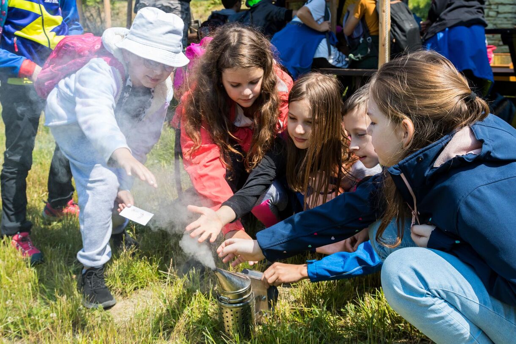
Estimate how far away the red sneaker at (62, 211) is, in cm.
367.2
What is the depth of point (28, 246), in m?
3.135
